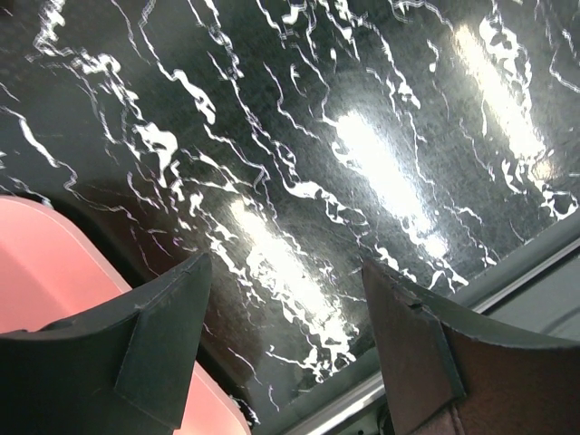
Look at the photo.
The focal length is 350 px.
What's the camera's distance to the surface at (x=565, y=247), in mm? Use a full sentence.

In camera coordinates, the surface at (x=565, y=247) has a depth of 356 mm.

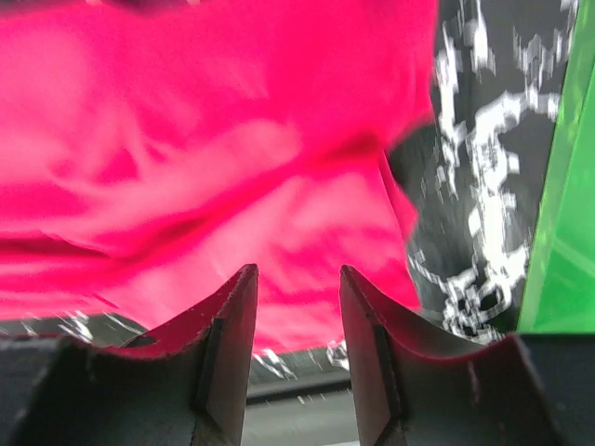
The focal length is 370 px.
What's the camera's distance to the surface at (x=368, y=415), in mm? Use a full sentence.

In camera coordinates, the surface at (x=368, y=415) has a depth of 92 mm.

